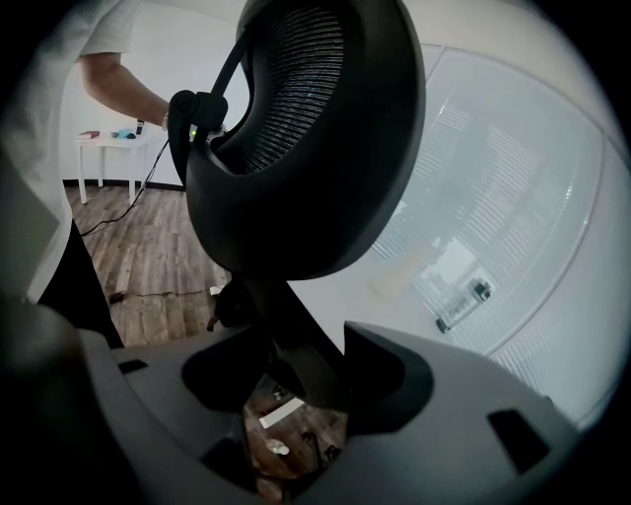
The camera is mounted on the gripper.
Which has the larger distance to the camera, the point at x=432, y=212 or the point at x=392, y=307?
the point at x=432, y=212
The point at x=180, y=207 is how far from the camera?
155.3 centimetres
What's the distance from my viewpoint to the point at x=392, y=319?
41.5 centimetres
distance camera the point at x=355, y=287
45.1 centimetres
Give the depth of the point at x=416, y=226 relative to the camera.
61.5 centimetres
